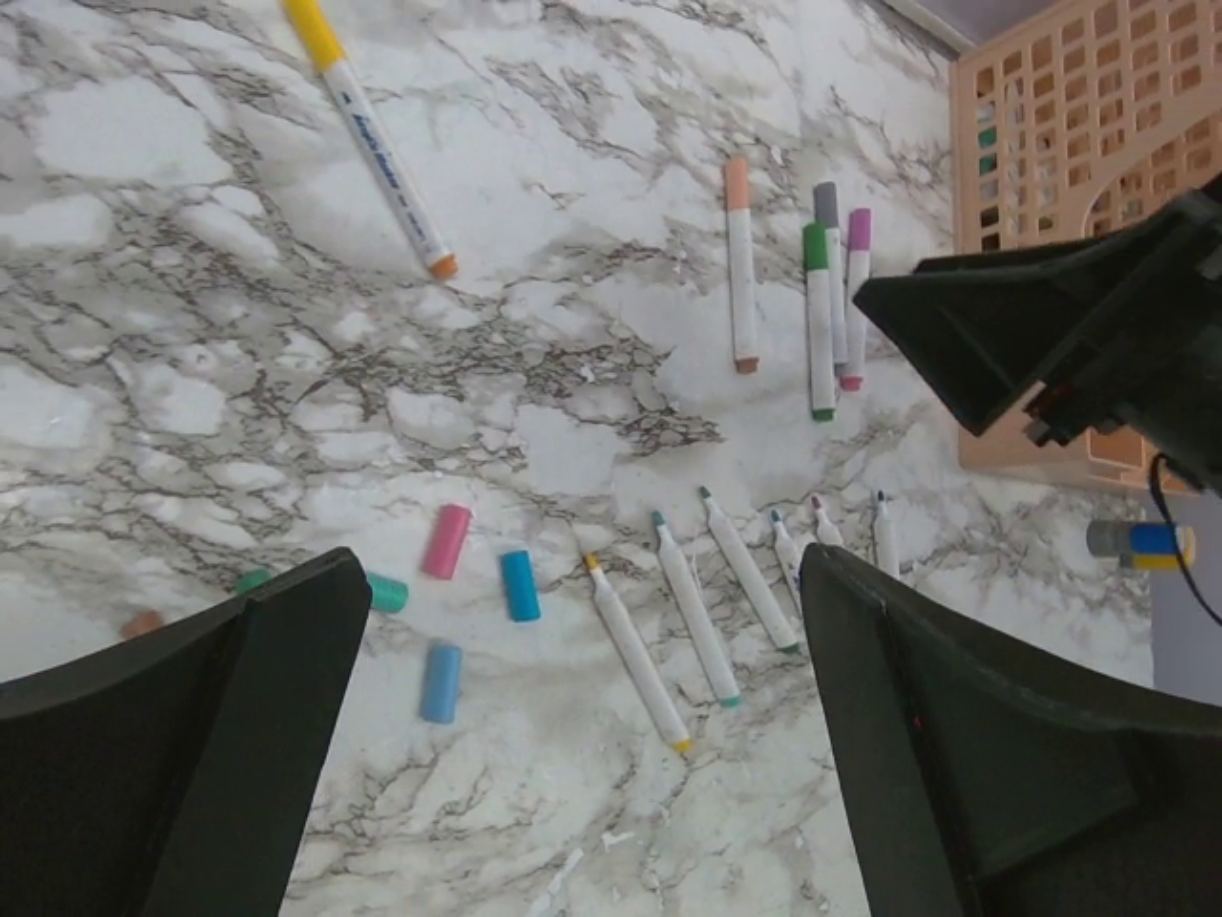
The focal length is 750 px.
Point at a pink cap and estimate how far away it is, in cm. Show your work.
Pixel: (440, 564)
Edges: (436, 575), (459, 506)
Size in pixels = √((459 - 436)² + (575 - 506)²) = 73 px
True size ≈ 3.0 cm
Distance = focal length · true size / size in pixels = 750 · 3.0 / 73 = 30.8 cm
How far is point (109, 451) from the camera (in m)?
0.253
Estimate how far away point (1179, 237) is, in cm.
22.1
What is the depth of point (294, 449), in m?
0.288
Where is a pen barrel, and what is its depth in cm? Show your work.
Pixel: (396, 182)
Edges: (333, 66), (438, 261)
Size in pixels = √((438 - 333)² + (261 - 66)²) = 221 px
True size ≈ 8.6 cm
Distance = focal length · true size / size in pixels = 750 · 8.6 / 221 = 29.2 cm
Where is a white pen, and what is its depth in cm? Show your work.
Pixel: (707, 639)
Edges: (654, 512), (732, 705)
Size in pixels = √((732 - 654)² + (705 - 512)²) = 208 px
True size ≈ 11.1 cm
Distance = focal length · true size / size in pixels = 750 · 11.1 / 208 = 40.0 cm
